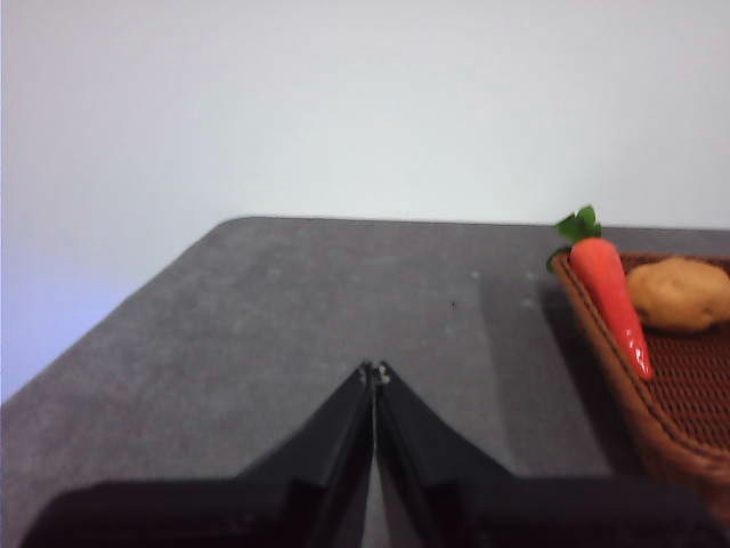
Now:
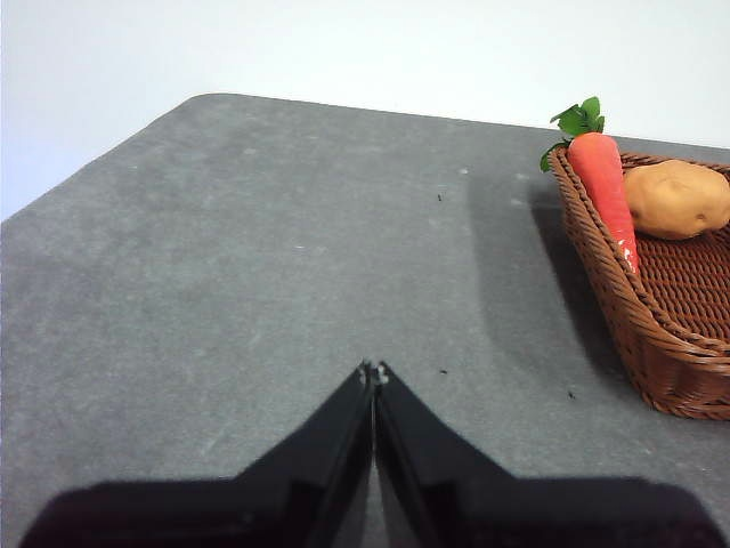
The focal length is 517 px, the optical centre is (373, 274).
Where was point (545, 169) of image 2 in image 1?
[552, 272]
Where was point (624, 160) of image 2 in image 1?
[626, 260]
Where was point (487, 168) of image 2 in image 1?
[497, 270]
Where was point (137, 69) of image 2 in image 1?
[170, 201]
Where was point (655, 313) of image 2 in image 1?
[664, 425]
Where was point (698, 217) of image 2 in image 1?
[704, 312]
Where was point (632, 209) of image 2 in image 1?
[639, 308]
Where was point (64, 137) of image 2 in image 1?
[104, 266]
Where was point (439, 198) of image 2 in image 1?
[453, 305]
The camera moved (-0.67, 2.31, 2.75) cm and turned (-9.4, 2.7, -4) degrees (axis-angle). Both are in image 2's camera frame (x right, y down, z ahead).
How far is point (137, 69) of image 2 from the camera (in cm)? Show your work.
Match in image 1: (170, 201)
Lens distortion: small
With the camera's turn undone = (170, 201) rotated by (9.4, -2.7, 4) degrees = (141, 93)
Disparity in y = 93 - 69 = 24 px
Pixels from centre = 93 - 274 = -181 px
Depth = (focal length × move down - pixels from centre × move ahead) / disparity = (517 × 2.31 - (-181) × 2.75) / 24 = (1194.27 - (-497.75)) / 24 = 1692.02 / 24 = 70.5 cm
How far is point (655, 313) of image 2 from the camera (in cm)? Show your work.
Match in image 1: (664, 425)
Lens distortion: small
With the camera's turn undone = (664, 425) rotated by (9.4, -2.7, 4) degrees = (616, 352)
Disparity in x = 616 - 655 = -39 px
Pixels from centre = 616 - 373 = 243 px
Depth = (focal length × move right - pixels from centre × move ahead) / disparity = (517 × (-0.67) - 243 × 2.75) / (-39) = (-346.39 - 668.25) / (-39) = -1014.64 / (-39) = 26.0 cm
